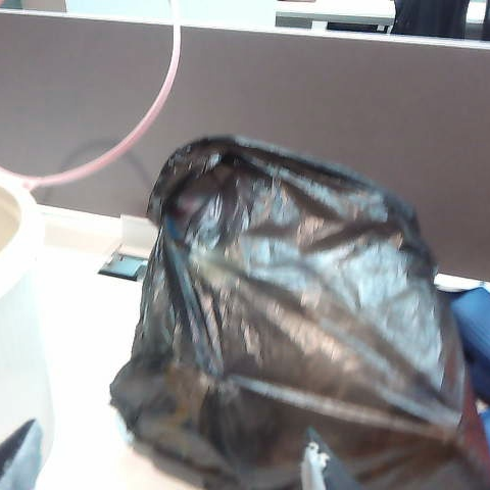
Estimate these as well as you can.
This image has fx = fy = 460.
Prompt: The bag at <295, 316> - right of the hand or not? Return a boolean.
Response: True

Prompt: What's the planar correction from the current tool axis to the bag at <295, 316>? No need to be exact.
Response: Move the gripper 3 inches to the right and 7 inches down.

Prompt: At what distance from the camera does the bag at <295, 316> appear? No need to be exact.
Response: I'd say 15 inches.

